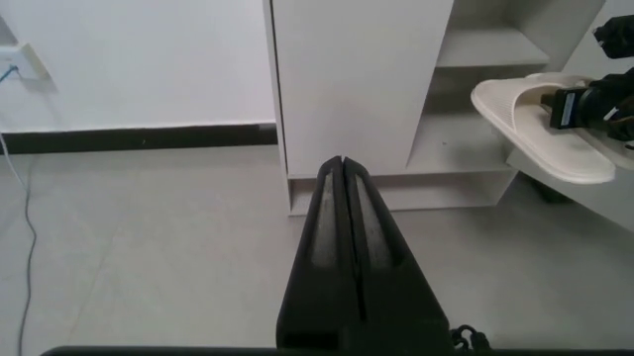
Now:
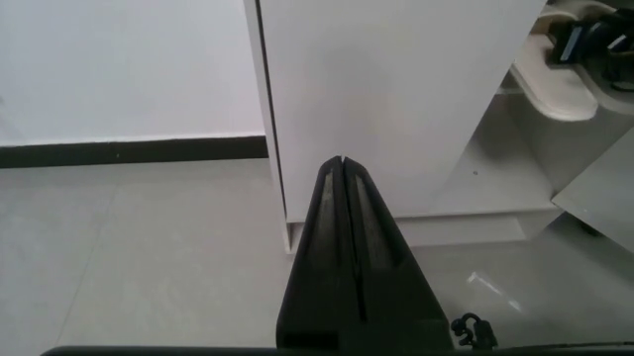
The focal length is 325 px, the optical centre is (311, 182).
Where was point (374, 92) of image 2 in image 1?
[352, 57]
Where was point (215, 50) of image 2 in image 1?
[231, 48]
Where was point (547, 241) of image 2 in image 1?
[511, 205]
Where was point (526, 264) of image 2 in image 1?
[493, 223]
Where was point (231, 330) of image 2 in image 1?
[242, 275]
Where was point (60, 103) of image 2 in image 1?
[102, 93]
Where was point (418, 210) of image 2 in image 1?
[395, 168]
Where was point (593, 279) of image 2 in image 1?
[549, 233]
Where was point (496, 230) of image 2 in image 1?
[467, 196]
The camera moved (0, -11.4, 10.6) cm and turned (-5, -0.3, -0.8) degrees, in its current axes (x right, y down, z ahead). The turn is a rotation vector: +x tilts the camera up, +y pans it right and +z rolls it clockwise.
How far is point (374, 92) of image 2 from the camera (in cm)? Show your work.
Same point in image 1: (352, 57)
Lens distortion: small
Without the rotation = (352, 57) rotated by (5, 0.3, 0.8) degrees = (357, 24)
Parallax in y = 24 - 92 = -68 px
Pixels from centre = 24 - 182 = -158 px
Depth = (focal length * move down - pixels from centre * move ahead) / parallax = (325 * (-11.4) - (-158) * 10.6) / (-68) = (-3705 - (-1674.8)) / (-68) = -2030.2 / (-68) = 29.9 cm
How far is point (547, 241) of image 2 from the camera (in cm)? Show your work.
Same point in image 1: (511, 205)
Lens distortion: too large to triangulate
Depth by eye ≈ 59.6 cm
